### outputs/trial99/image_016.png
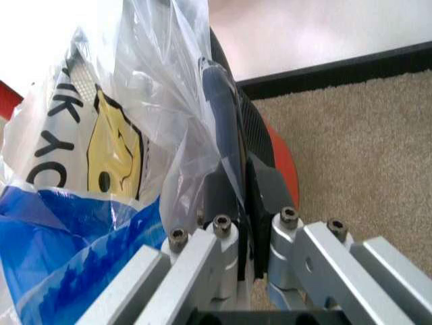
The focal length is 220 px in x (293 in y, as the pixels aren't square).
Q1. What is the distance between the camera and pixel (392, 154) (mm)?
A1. 380 mm

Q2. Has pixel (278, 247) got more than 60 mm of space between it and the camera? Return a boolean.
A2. true

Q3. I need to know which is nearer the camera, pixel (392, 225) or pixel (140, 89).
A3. pixel (140, 89)

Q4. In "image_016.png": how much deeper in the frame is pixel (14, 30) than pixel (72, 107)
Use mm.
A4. 343 mm

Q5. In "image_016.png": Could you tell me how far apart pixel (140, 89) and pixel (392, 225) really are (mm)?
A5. 407 mm

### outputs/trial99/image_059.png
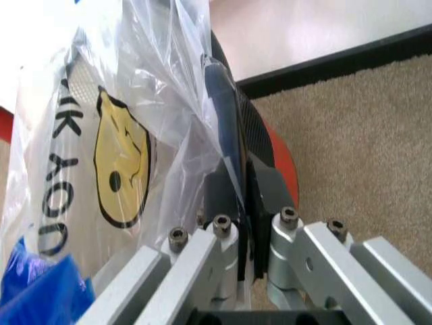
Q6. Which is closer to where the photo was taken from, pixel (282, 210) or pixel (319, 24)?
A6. pixel (282, 210)

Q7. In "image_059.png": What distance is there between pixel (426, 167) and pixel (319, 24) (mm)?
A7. 242 mm

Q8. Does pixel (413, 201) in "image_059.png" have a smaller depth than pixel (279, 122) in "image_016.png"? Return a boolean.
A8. true

